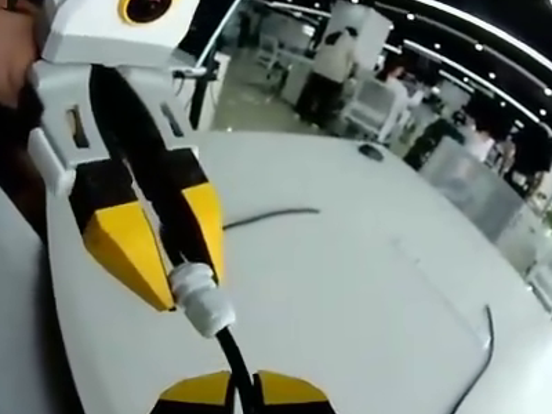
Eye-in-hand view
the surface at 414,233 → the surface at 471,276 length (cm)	19.4
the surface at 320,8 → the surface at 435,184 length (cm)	508.4
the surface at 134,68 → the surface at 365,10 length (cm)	557.4
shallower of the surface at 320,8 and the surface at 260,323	surface at 260,323
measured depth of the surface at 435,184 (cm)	104.6
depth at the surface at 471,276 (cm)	59.3
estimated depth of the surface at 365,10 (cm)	416.9
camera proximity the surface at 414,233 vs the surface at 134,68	surface at 134,68
